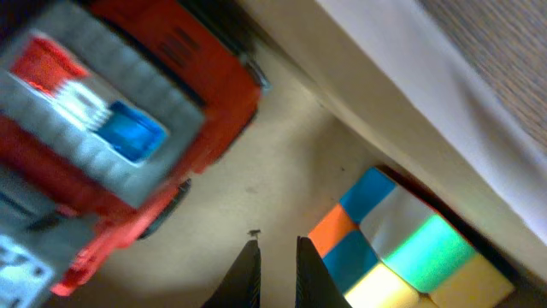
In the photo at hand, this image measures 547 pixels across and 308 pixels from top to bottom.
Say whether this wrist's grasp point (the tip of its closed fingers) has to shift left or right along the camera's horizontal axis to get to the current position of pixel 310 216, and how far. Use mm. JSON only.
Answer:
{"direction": "right", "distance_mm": 21}

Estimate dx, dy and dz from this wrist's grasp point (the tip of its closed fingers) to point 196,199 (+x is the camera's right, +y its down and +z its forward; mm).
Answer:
(-37, -11, 44)

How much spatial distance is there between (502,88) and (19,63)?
185 millimetres

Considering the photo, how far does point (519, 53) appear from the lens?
5.18 inches

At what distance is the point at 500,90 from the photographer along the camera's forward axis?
13.4 cm

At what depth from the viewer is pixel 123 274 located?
0.146 metres

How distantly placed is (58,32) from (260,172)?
94 mm

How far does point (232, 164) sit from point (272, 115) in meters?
0.030

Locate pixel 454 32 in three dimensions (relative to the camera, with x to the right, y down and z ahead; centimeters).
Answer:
(8.4, -5.5, 12.7)

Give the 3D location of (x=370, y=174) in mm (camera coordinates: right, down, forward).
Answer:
(49, 11, 137)

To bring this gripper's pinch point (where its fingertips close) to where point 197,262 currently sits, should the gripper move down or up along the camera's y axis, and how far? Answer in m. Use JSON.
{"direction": "down", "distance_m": 0.024}

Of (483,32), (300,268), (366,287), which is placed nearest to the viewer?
(300,268)

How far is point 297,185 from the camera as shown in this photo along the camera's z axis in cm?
14.0

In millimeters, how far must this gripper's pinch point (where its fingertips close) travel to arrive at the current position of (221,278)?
71

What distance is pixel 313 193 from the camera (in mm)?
142

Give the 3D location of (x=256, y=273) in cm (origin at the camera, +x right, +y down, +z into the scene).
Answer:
(-0.4, 3.2, 7.4)

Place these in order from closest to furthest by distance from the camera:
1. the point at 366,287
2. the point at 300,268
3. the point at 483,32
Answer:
the point at 300,268, the point at 366,287, the point at 483,32

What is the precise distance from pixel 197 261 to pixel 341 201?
0.082 metres

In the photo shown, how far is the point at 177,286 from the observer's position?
0.493 ft

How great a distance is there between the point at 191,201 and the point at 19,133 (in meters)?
0.081

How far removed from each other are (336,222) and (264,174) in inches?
1.68

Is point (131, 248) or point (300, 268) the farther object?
point (131, 248)

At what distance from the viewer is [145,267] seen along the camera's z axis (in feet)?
0.480

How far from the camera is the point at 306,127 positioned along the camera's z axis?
0.437 ft

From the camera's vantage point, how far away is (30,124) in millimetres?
66

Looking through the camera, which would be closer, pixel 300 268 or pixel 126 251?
pixel 300 268

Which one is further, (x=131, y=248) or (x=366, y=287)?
(x=131, y=248)
